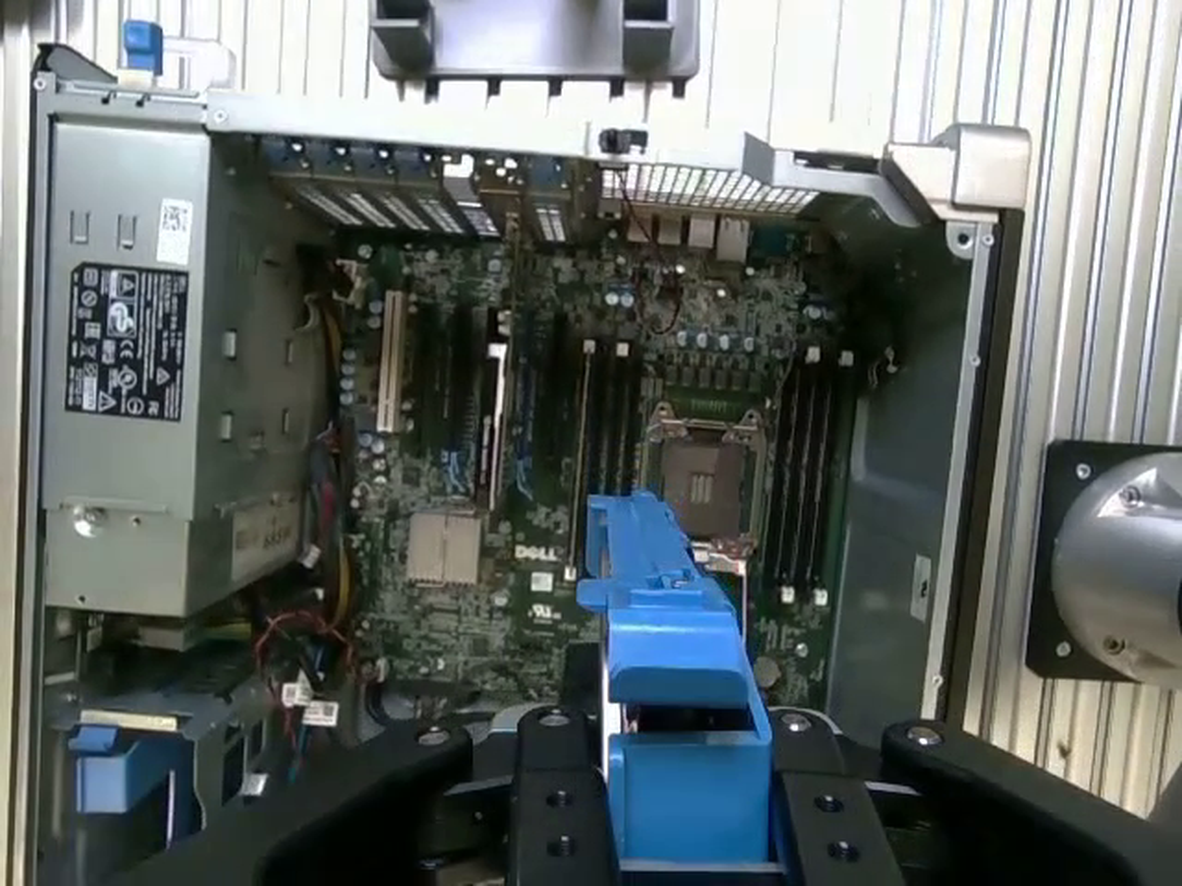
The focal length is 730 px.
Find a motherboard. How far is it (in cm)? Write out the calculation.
Position in the image: (610, 392)
Opposite edges: (350, 460), (845, 469)
Span in pixels = sqrt((845 - 350)^2 + (469 - 460)^2) = 495 px
Actual span: about 31.4 cm
Depth = focal length * actual span / span in pixels = 730 * 31.4 / 495 = 46.3 cm
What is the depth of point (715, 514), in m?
0.463
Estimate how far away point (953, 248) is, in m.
0.307
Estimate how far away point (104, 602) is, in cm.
32.2
